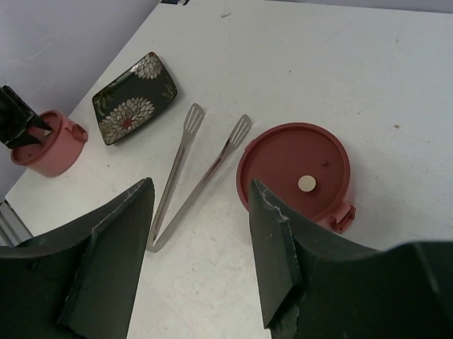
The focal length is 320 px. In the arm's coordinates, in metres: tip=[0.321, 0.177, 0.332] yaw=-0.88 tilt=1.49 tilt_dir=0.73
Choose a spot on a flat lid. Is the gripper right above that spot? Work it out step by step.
Flat lid: at (290, 164)
Spot straight below the gripper: (314, 294)
Gap right in the picture ≈ 0.005 m, after correcting for the viewing angle (in raw pixels, the point is left of the landing spot)
Gap up in the picture ≈ 0.147 m
Picture right, in the arm's axes = (cos(yaw), sin(yaw)) = (cos(-0.88), sin(-0.88)) = (0.637, -0.771)
Picture up, in the arm's axes = (-sin(yaw), cos(yaw)) = (0.771, 0.637)
Move = gap right · picture right + gap up · picture up = 0.005 · (0.637, -0.771) + 0.147 · (0.771, 0.637) = (0.117, 0.090) m
Goal = tip + move = (0.321, 0.177) + (0.117, 0.090) = (0.438, 0.267) m
Distance to move = √(0.117² + 0.090²) = 0.148 m
Lined up (within 0.02 m)? 0.148 ≥ 0.02, so no
